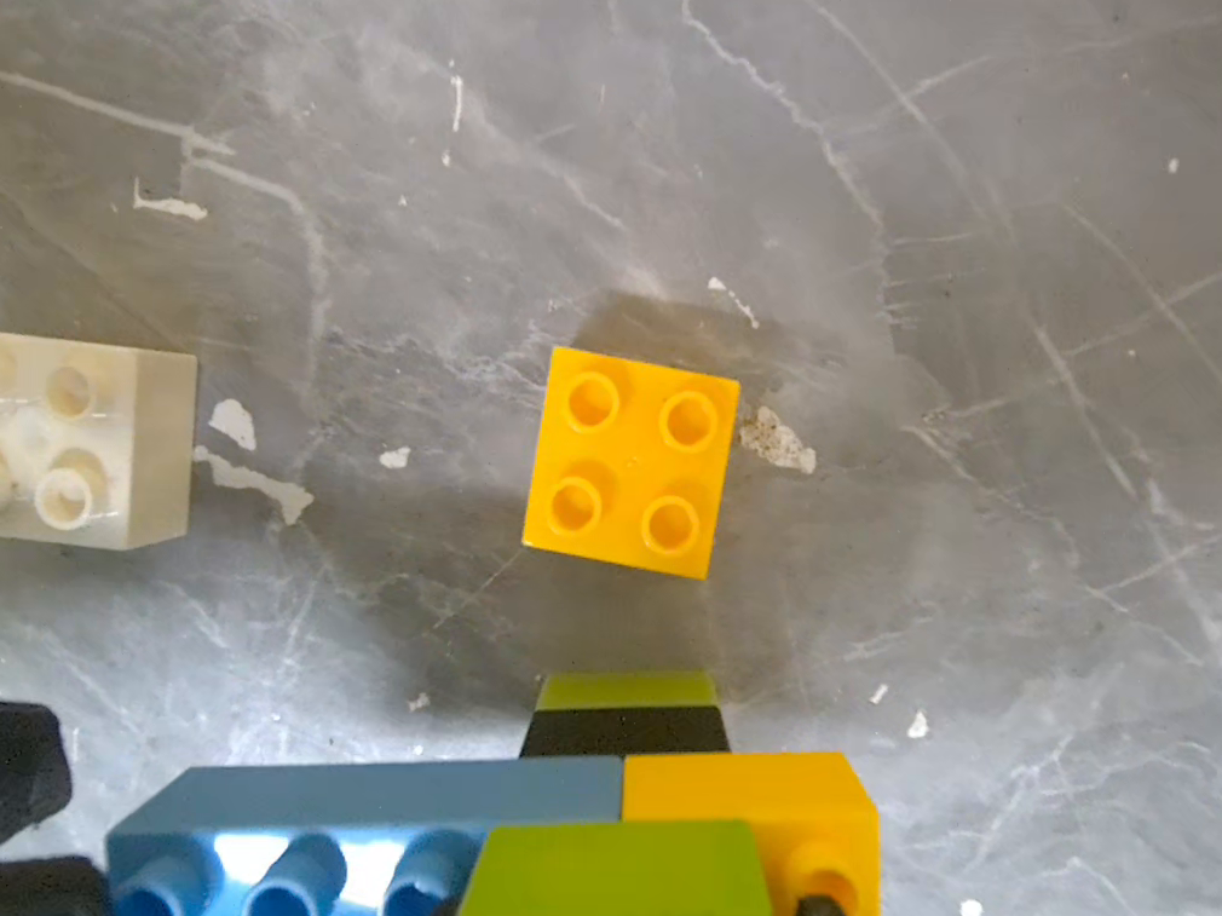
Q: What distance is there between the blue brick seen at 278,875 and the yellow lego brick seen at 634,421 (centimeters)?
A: They're about 7.7 cm apart.
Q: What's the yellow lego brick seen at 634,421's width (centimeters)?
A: I'd put it at 3.1 cm.
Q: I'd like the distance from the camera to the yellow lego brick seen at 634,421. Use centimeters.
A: Depth: 13.3 cm.
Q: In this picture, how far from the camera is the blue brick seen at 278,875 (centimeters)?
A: The blue brick seen at 278,875 sits about 9.8 cm away.
